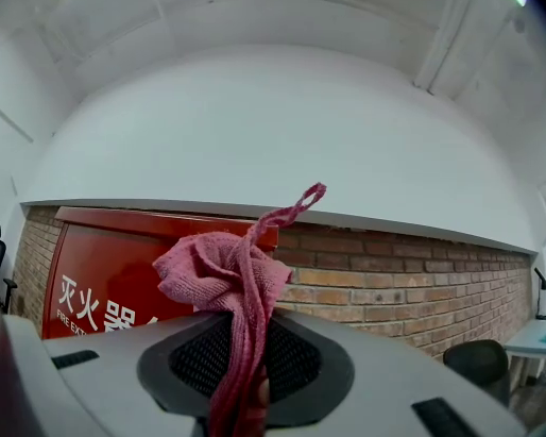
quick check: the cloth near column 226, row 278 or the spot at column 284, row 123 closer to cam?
the cloth near column 226, row 278
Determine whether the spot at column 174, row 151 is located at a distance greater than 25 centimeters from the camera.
Yes.
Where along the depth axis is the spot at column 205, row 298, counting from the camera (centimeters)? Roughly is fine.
The camera is 9 centimeters from the spot at column 205, row 298.
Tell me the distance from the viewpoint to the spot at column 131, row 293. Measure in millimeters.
Maybe 110 millimeters.
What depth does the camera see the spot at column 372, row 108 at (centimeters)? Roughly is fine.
It's roughly 64 centimeters from the lens.
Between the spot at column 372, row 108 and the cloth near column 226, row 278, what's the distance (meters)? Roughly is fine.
approx 0.93 meters
